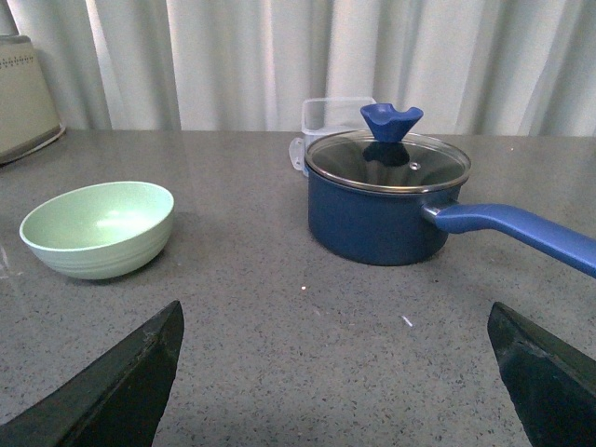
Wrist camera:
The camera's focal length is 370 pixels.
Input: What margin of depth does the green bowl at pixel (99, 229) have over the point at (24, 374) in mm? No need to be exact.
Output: Approximately 140 millimetres.
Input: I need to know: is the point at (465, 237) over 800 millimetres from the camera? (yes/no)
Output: No.
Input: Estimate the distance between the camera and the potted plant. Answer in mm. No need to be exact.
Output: Potted plant not found.
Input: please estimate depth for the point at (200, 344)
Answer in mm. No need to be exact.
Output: Approximately 290 millimetres.
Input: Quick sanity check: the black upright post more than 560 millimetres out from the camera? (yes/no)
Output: No black upright post in view.
